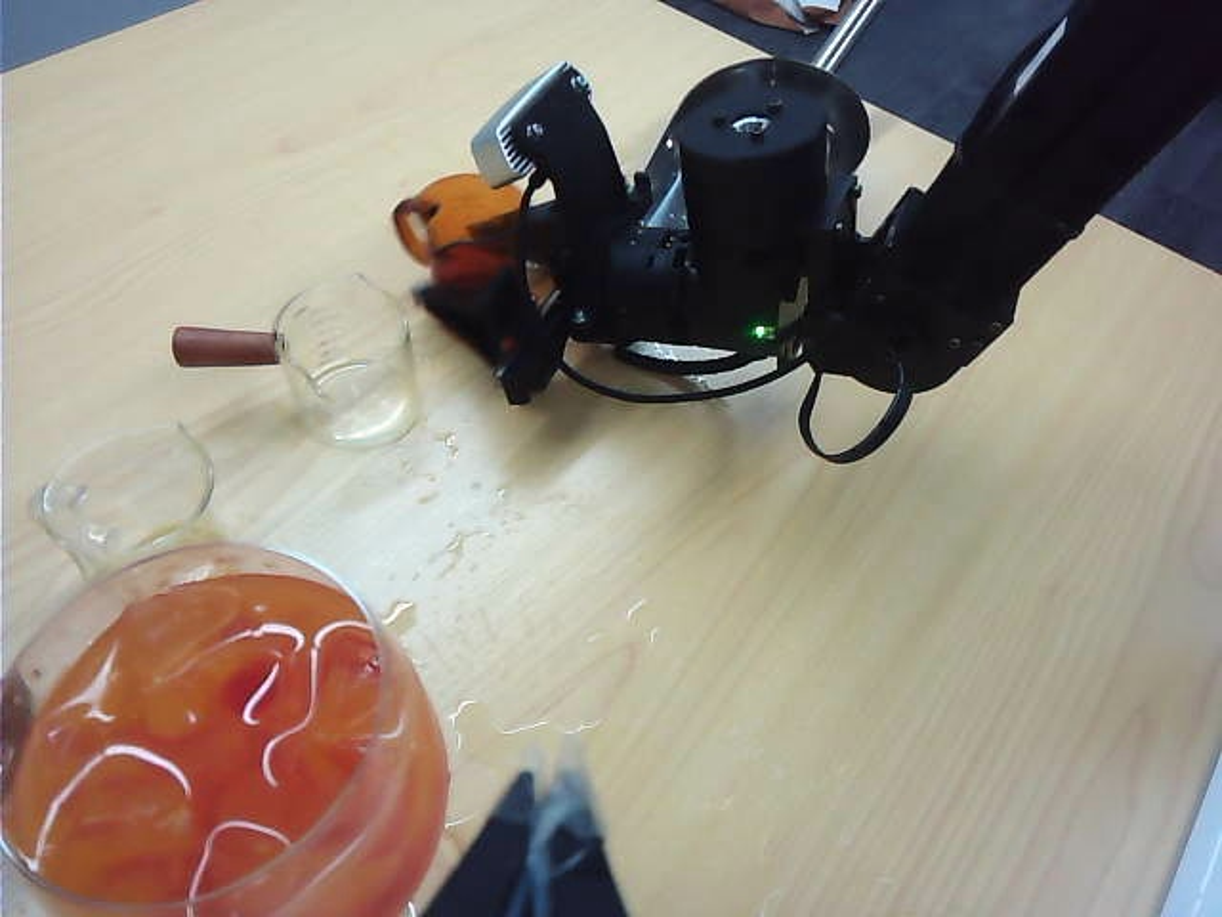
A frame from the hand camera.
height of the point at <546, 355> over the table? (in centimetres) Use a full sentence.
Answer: Relative to the table, the height of the point at <546, 355> is 4.1 cm.
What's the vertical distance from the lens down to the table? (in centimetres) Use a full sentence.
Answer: The camera is 34.9 cm above the table.
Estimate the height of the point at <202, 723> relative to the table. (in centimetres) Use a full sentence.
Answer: Measured up from the table, the point at <202, 723> is at 18.1 cm.
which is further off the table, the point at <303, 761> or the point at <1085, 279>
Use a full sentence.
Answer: The one that's higher is the point at <303, 761>.
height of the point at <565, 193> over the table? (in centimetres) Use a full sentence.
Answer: Relative to the table, the height of the point at <565, 193> is 10.4 cm.
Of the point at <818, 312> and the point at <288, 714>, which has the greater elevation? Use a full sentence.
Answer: Of the point at <818, 312> and the point at <288, 714>, the point at <288, 714> is higher.
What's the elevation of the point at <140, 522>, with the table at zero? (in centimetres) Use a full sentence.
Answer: Measured up from the table, the point at <140, 522> is at 0.0 cm.
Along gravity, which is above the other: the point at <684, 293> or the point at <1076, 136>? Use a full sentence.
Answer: Of the point at <684, 293> and the point at <1076, 136>, the point at <1076, 136> is higher.
